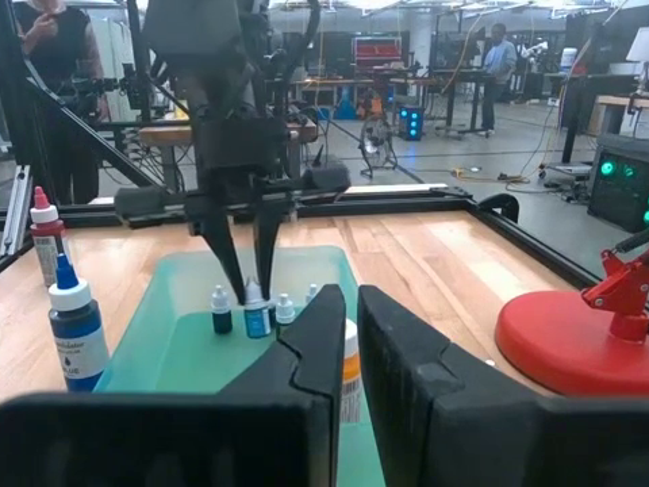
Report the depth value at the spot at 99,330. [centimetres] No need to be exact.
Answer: The depth is 29 centimetres.
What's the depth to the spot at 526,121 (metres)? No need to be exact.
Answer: Its depth is about 4.56 metres.
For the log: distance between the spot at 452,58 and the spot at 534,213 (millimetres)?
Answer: It comes to 1782 millimetres.
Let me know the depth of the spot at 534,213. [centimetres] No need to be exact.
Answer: It's 362 centimetres away.
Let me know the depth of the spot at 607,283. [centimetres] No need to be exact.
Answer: Approximately 37 centimetres.
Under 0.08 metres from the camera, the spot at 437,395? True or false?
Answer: True
